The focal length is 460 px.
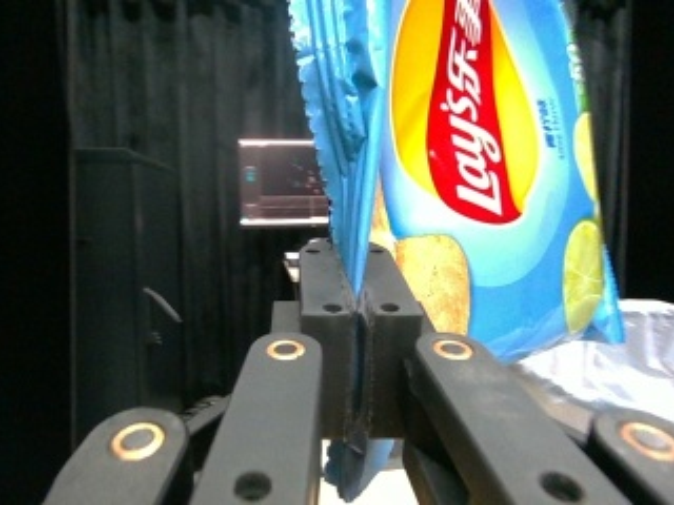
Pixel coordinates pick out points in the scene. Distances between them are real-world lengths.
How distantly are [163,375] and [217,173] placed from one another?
89.7 centimetres

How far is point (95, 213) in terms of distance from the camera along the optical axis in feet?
4.213

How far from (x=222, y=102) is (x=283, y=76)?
29.5 cm

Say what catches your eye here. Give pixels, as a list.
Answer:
- bag [481, 158]

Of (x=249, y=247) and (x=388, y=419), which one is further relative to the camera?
(x=249, y=247)

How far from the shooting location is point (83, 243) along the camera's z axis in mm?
1278

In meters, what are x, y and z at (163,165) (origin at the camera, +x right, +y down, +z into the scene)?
(-0.649, -0.327, 1.653)

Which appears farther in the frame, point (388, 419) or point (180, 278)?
point (180, 278)

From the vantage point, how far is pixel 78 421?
4.329 ft

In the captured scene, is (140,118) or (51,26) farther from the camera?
(140,118)

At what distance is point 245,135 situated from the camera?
2.012m

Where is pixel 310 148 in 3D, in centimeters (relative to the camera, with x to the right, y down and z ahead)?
(-10.7, -41.1, 180.3)

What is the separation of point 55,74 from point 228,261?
1088 millimetres

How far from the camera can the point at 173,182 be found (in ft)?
6.059

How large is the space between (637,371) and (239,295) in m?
1.833

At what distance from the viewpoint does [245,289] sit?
6.796 ft

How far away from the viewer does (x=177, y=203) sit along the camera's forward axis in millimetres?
1917

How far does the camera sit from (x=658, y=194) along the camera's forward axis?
1.537m
